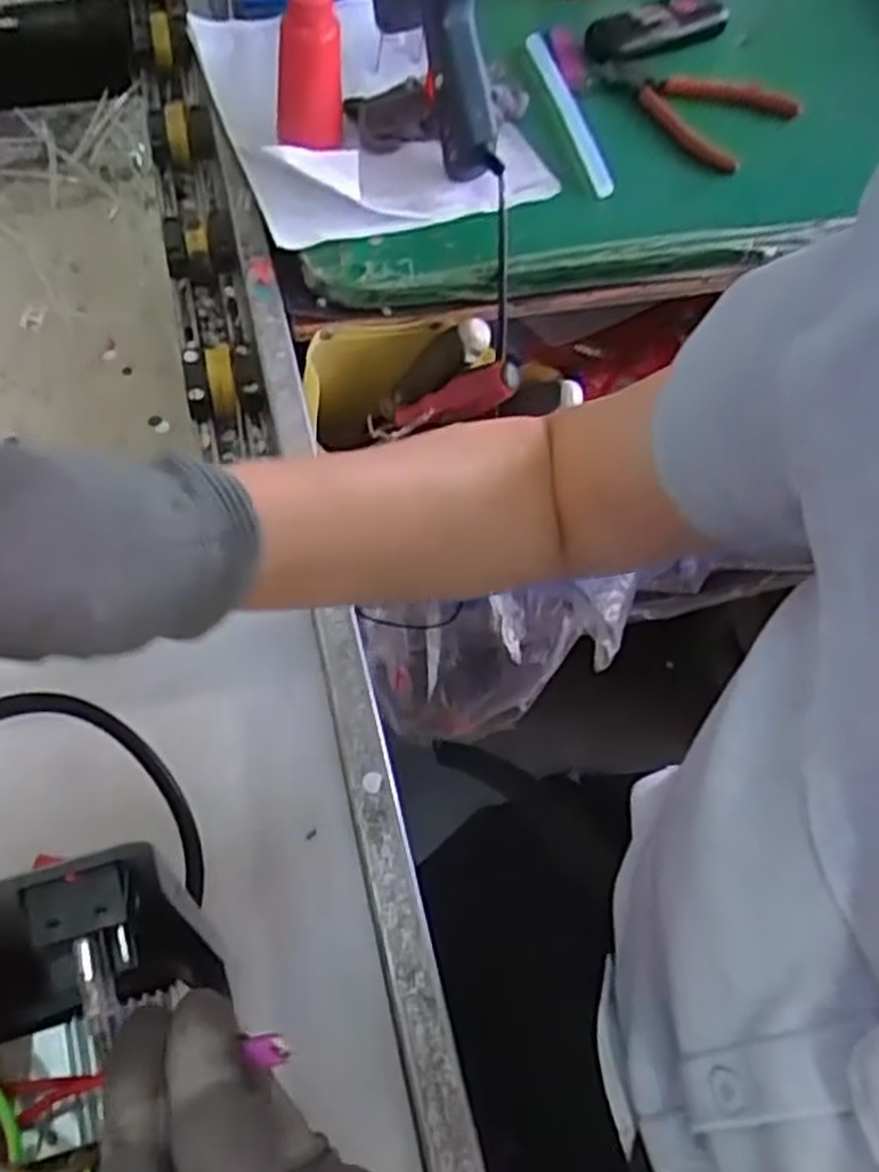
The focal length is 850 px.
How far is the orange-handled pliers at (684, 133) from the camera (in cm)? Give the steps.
Edge pixels: (595, 78), (801, 108)
Real span across the line of sight ≈ 15.6 cm
Span in pixels = √((801 - 595)² + (108 - 78)²) = 208 px
Depth = focal length · real span / span in pixels = 850 · 15.6 / 208 = 63.8 cm
